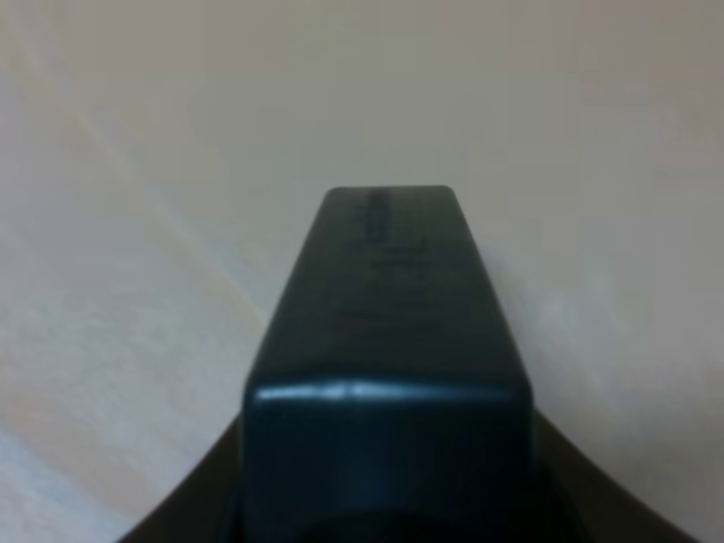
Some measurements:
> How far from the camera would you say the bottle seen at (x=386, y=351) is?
Roughly 8.1 cm
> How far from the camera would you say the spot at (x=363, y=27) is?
Roughly 22.1 cm
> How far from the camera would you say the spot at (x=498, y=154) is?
Roughly 22.9 cm
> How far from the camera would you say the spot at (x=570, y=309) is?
Roughly 24.2 cm
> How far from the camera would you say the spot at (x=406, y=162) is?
Roughly 23.1 cm
